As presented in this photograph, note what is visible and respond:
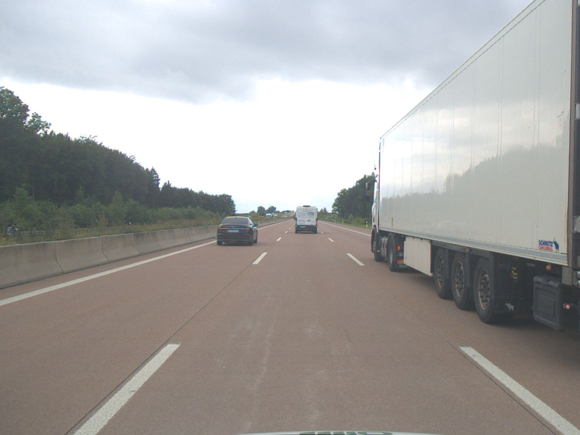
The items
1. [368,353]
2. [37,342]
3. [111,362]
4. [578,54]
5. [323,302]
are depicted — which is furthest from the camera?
[323,302]

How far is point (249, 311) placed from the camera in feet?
31.3

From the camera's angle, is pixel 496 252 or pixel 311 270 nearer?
pixel 496 252

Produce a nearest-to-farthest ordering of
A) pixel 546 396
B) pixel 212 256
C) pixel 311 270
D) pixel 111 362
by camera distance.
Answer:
pixel 546 396, pixel 111 362, pixel 311 270, pixel 212 256

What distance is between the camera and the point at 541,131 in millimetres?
6476

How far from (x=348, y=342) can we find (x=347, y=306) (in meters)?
3.04

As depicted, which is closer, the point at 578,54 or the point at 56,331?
the point at 578,54

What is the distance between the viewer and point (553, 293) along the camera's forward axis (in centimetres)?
689

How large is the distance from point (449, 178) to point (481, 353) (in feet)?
14.7

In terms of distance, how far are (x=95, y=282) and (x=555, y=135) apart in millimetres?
10592

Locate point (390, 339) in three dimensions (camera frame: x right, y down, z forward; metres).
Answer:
(1.29, 1.48, 7.44)

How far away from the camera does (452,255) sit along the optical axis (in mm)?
10768

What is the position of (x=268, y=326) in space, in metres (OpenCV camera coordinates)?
(-0.30, 1.47, 8.30)

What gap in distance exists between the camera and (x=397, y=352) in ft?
22.0

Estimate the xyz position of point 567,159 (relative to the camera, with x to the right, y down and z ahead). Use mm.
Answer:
(2785, -557, 5765)

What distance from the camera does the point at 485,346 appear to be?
6921 millimetres

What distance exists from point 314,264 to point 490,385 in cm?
1363

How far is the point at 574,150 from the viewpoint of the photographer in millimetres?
5653

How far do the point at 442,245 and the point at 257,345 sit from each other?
18.0 ft

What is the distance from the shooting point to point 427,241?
1258 cm

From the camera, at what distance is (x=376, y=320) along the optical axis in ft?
28.8

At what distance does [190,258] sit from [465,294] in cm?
1322
